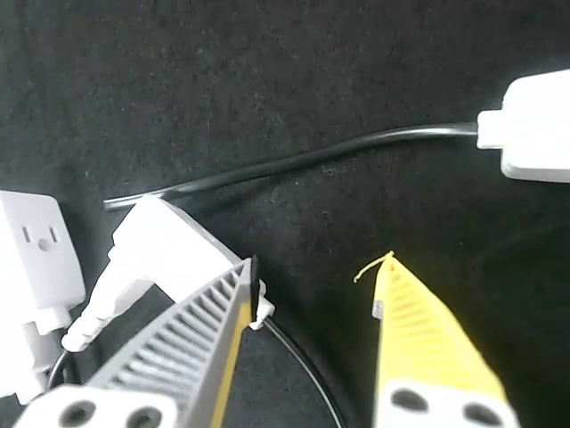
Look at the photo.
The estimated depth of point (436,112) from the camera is 0.144 meters.
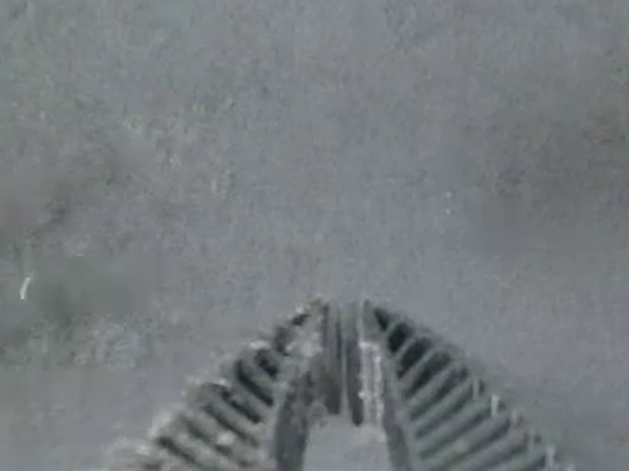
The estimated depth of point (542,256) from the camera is 0.182 meters.
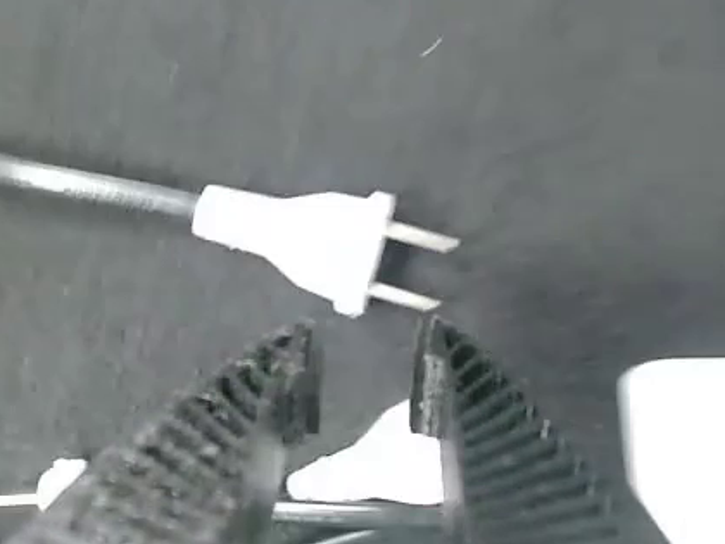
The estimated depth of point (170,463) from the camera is 0.095 meters.
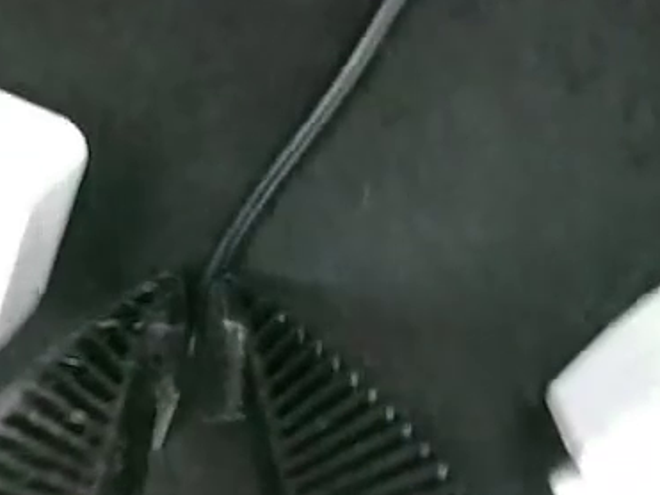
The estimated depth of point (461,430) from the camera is 0.137 meters.
